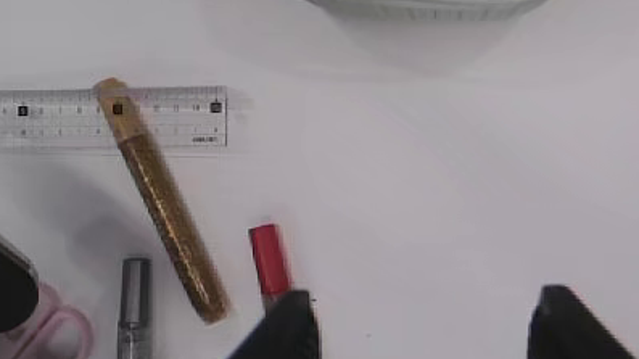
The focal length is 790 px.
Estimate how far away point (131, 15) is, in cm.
40.3
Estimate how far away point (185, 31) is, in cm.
40.2
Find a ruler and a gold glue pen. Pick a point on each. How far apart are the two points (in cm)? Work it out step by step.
Ruler: at (185, 118), depth ≈ 39.7 cm
Gold glue pen: at (139, 150), depth ≈ 38.4 cm
Gap across the image ≈ 2.5 cm
Depth gap = 39.7 − 38.4 = 1.3 cm
Straight-line distance = √(gap across the image² + depth gap²) = √(2.5² + 1.3²) = 2.8 cm
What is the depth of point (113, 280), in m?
0.395
